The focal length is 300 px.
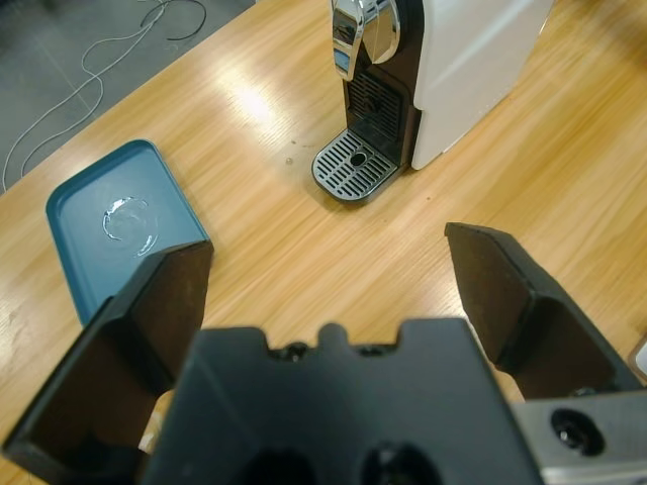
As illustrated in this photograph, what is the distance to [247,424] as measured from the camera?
4.4 centimetres

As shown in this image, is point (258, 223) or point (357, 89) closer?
point (357, 89)

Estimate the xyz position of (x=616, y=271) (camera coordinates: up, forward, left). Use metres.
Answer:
(-0.009, 0.296, -0.287)

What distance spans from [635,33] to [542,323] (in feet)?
1.940

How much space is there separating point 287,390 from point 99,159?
49.7 cm

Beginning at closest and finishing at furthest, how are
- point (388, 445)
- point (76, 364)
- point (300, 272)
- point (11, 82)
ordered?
point (388, 445) → point (76, 364) → point (300, 272) → point (11, 82)

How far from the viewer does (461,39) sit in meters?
0.220

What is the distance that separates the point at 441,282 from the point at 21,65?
9.354 ft

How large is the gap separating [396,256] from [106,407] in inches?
11.50

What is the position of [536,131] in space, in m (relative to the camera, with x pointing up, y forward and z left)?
(0.156, 0.357, -0.247)

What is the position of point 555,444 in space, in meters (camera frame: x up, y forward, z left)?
(-0.027, 0.044, -0.034)

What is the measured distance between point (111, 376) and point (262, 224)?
0.992 ft

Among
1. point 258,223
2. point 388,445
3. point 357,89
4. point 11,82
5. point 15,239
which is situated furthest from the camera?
point 11,82

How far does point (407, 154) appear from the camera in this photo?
32.2cm

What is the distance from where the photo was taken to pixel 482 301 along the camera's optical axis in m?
0.095

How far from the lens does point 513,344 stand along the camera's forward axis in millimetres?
81

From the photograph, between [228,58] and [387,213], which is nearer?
[387,213]

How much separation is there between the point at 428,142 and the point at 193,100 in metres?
0.347

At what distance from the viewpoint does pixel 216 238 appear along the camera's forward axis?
14.28 inches

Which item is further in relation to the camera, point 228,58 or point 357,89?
point 228,58

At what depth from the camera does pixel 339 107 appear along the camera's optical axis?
404 millimetres

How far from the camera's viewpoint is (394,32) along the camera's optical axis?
0.670 feet

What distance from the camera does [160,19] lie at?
1.721m
